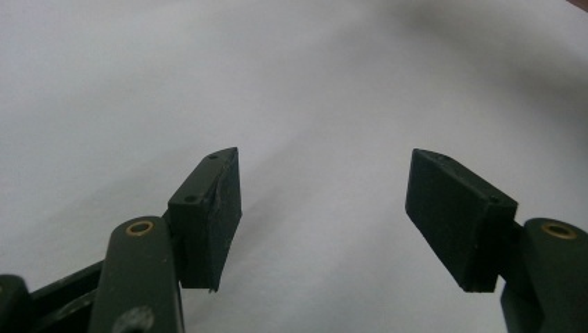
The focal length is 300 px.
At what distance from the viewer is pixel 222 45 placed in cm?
17.8

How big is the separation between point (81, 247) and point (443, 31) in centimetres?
28.6

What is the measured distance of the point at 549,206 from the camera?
7.89 inches

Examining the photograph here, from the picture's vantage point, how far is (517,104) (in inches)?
9.33

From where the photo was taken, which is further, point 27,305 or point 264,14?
point 264,14

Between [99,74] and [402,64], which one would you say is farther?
[402,64]

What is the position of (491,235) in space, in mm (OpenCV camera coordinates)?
(47, 16, 71)

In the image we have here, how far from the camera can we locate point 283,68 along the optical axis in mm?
184

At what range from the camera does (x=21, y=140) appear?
127 mm

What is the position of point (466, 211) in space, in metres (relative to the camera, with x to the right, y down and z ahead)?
(0.043, 0.011, 0.075)

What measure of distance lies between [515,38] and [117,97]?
0.334m

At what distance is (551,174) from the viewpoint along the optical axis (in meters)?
0.214

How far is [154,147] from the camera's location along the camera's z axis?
14.2 cm

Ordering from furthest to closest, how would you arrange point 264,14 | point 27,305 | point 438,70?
point 438,70
point 264,14
point 27,305

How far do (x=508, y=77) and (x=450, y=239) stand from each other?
0.235 metres

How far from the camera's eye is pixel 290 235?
14.3cm

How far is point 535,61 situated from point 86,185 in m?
0.357
